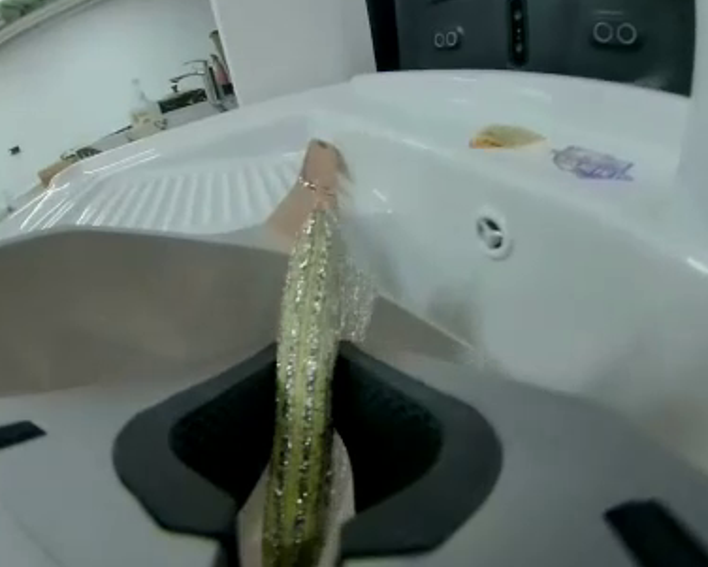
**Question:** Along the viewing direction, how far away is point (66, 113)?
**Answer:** About 209.0 cm

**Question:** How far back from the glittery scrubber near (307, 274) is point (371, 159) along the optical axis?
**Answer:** About 12.4 cm

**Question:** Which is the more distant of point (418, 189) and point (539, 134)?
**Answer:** Point (418, 189)

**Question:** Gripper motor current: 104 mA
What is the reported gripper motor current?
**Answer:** 104 mA

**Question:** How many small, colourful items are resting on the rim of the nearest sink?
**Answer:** Two

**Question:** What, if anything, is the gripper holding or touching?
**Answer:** A yellow-green, glittery scrubber-like object

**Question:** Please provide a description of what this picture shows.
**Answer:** A gripper holds a glittery yellow-green object over a white sink with a ridged draining area, while a yellow-orange item and a purple item rest on the rim and a kitchen counter with a tap is visible in the background.

